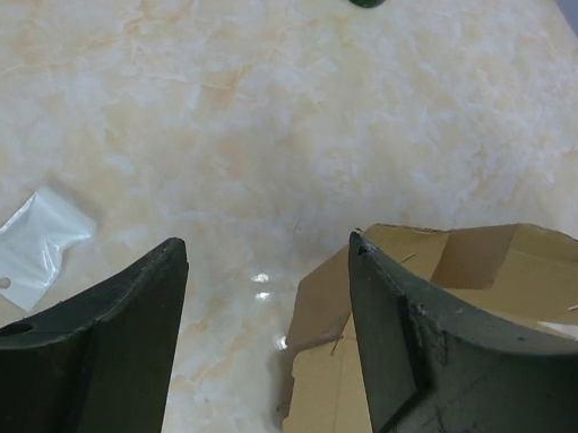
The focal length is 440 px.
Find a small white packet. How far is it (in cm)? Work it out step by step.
Position in the image: (16, 263)
Edge pixels: (3, 225), (58, 271)
Span in the image = sqrt((58 - 3)^2 + (271 - 225)^2) = 72 px
Physical span ≈ 4.8 cm
Distance from the camera = focal length * physical span / span in the image = 440 * 4.8 / 72 = 29.3 cm
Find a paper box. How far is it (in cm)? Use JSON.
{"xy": [519, 271], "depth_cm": 27.8}
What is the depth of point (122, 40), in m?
0.37
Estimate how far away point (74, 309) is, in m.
0.09
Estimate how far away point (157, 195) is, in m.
0.34
